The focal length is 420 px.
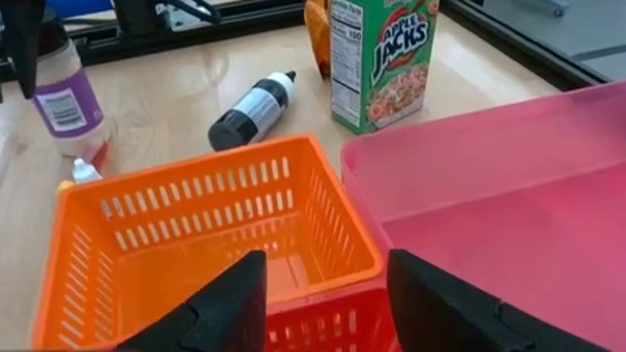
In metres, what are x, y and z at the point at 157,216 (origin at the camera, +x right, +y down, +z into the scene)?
(-0.098, 0.025, 0.258)

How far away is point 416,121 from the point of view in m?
0.372

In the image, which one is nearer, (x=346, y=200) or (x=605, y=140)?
(x=346, y=200)

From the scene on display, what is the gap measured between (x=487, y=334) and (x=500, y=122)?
22.2 centimetres

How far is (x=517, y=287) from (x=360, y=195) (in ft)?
0.359

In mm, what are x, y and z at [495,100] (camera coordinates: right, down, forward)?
(162, -67, 389)

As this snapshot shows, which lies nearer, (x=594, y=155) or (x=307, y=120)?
(x=594, y=155)

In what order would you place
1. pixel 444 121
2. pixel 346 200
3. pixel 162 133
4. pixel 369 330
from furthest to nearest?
1. pixel 162 133
2. pixel 444 121
3. pixel 346 200
4. pixel 369 330

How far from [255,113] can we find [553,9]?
275.6 centimetres

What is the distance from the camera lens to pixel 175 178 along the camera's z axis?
250 millimetres

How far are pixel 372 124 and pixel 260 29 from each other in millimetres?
254

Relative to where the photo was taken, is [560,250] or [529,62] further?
[529,62]

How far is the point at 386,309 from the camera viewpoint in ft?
0.577

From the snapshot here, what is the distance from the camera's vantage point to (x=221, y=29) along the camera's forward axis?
51.4 cm

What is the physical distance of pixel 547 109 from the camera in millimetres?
265

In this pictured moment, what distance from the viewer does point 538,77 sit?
41.5 cm

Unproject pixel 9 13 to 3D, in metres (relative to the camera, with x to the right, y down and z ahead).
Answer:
(-0.181, -0.097, 0.242)

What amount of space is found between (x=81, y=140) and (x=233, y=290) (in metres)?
0.326

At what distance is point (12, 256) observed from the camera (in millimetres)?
271

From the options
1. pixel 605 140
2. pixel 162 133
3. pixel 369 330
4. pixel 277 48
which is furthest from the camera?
pixel 277 48

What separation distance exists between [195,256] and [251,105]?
0.134 m

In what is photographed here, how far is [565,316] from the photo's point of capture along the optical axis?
227mm

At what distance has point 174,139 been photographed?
367 mm
